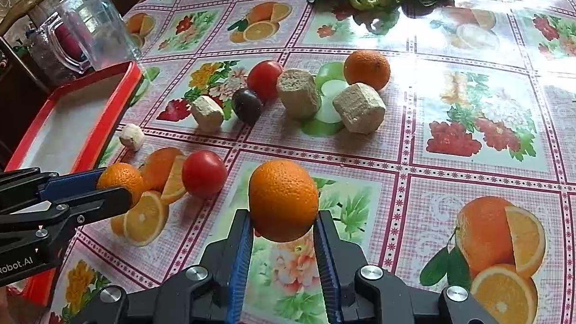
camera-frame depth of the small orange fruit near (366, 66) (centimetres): 20.0
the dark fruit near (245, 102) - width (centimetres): 2.8
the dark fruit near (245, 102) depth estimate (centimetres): 22.4
